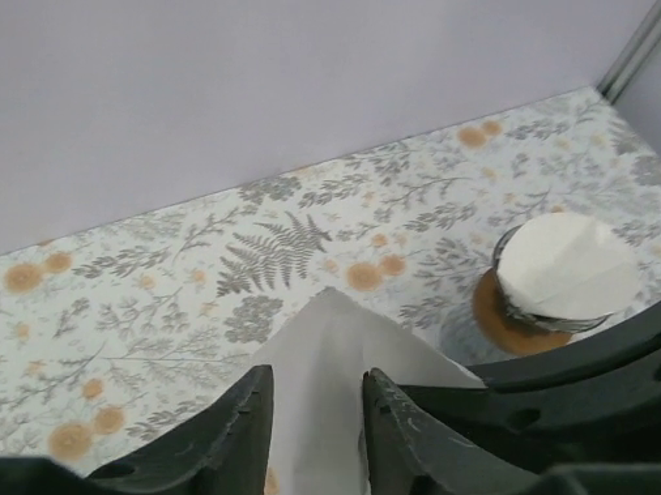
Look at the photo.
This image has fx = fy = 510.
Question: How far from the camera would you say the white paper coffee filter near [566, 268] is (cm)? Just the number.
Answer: 41.2

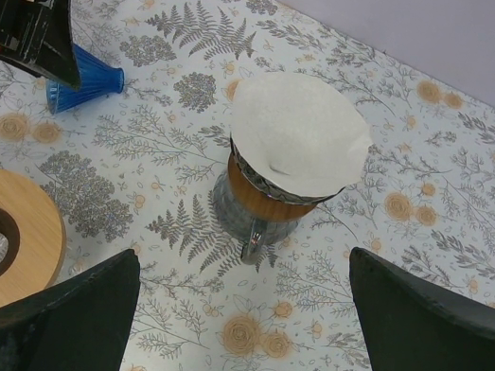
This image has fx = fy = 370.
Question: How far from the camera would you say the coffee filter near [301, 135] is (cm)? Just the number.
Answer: 30.1

